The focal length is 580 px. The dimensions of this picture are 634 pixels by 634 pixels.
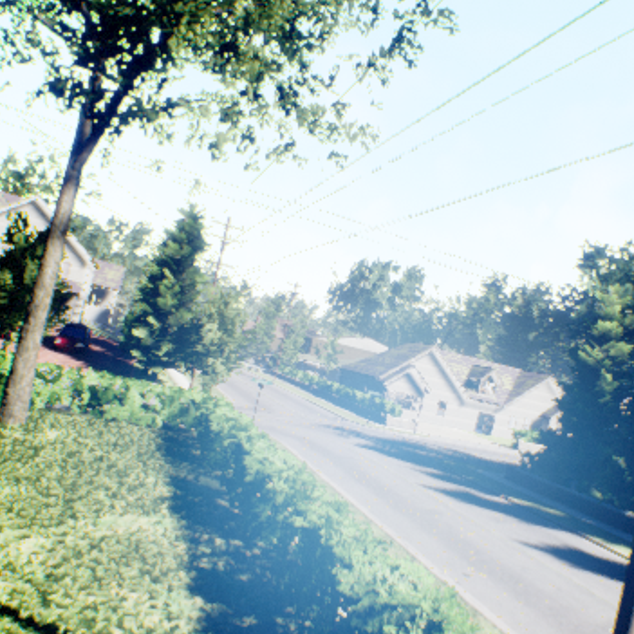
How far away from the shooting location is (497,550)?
15.6m

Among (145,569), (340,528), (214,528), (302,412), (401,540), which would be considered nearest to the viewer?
(340,528)

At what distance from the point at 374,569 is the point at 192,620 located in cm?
312

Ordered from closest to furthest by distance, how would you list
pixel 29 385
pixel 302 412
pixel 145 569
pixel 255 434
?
pixel 145 569
pixel 255 434
pixel 29 385
pixel 302 412

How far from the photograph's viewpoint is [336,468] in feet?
75.6

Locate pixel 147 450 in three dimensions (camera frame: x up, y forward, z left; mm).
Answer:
(-4409, 19049, 5342)

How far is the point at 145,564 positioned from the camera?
1035cm

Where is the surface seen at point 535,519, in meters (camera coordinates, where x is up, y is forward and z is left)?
(-7.87, 20.90, -8.48)

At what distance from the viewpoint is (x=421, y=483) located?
77.3 ft

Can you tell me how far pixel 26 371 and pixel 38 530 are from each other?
970 centimetres

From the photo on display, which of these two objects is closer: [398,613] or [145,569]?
[398,613]

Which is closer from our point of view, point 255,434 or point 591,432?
point 255,434

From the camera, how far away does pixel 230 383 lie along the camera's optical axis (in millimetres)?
53198

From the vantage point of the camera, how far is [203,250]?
135 ft

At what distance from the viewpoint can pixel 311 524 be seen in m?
9.19

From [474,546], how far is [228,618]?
903 cm

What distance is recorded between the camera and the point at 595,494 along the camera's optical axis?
25.2 metres

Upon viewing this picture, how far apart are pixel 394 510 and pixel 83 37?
16.4 m

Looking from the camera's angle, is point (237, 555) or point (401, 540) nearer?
point (237, 555)

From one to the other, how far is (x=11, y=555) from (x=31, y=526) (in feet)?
4.68

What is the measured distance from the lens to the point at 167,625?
27.5ft

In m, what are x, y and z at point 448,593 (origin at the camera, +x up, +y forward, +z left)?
(-3.51, 6.87, -1.68)

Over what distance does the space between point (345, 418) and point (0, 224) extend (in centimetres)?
3615
